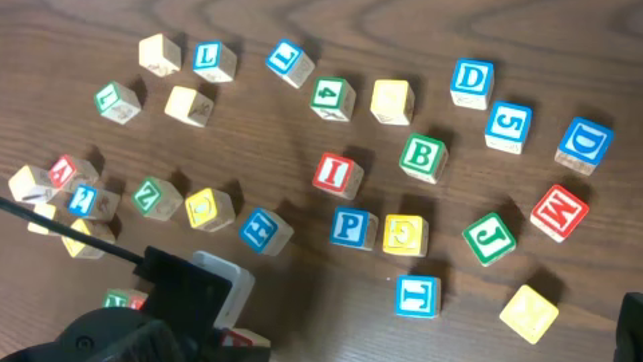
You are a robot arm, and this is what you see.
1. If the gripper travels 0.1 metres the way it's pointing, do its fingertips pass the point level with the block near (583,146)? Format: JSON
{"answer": false}
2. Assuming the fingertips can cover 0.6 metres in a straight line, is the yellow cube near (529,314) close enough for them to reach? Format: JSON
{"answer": true}
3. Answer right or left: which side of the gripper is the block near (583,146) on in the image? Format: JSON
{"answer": "right"}
